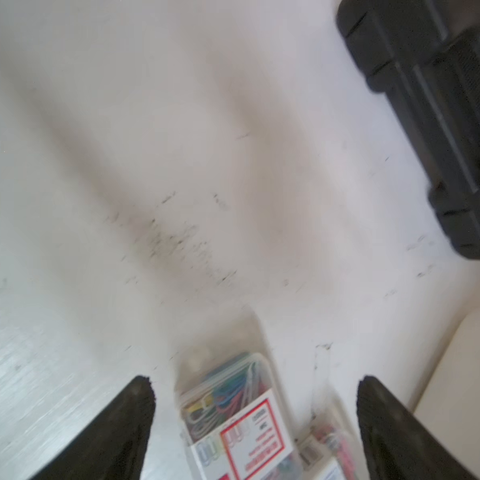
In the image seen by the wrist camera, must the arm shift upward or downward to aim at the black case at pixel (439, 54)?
up

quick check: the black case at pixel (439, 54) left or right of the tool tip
right

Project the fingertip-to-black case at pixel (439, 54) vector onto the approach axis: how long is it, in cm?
14.8

